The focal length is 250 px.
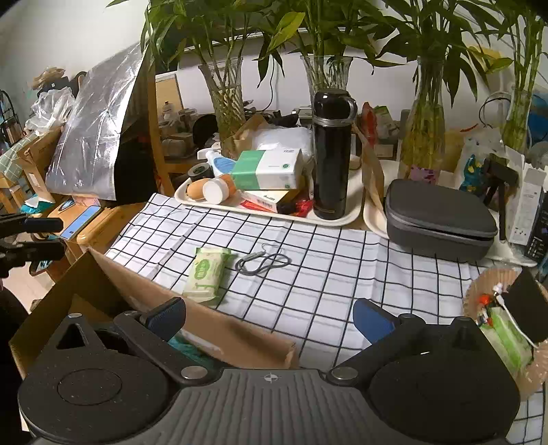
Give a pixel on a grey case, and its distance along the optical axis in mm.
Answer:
[438, 219], 345 mm

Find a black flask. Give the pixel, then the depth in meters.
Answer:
(332, 154), 0.404 meters

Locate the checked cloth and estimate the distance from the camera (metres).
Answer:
(325, 274), 0.402 metres

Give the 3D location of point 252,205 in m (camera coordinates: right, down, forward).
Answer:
(-0.040, -0.070, 0.546)

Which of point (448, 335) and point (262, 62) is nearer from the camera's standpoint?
point (448, 335)

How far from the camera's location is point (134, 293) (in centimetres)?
24.2

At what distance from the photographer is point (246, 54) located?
92.9 centimetres

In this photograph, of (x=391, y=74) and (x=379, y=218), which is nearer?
(x=379, y=218)

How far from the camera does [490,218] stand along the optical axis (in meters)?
0.32

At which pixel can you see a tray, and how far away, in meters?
[346, 219], 0.475 meters

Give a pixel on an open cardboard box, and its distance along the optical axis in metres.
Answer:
[144,294], 0.224 metres

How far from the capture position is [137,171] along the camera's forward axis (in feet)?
2.38

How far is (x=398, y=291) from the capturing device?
35.2cm

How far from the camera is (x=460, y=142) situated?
0.56 meters

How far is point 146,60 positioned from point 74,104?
17.97 inches

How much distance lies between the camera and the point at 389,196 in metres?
0.41

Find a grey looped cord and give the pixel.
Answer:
[263, 262]

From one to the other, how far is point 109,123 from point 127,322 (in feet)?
2.58

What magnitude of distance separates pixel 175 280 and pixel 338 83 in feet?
1.60

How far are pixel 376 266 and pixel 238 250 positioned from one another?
240 mm

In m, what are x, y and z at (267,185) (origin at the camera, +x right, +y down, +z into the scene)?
(-0.007, -0.108, 0.510)

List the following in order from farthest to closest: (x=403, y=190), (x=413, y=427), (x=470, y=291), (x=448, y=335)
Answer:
(x=403, y=190), (x=470, y=291), (x=448, y=335), (x=413, y=427)

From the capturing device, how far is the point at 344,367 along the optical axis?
5.9 centimetres
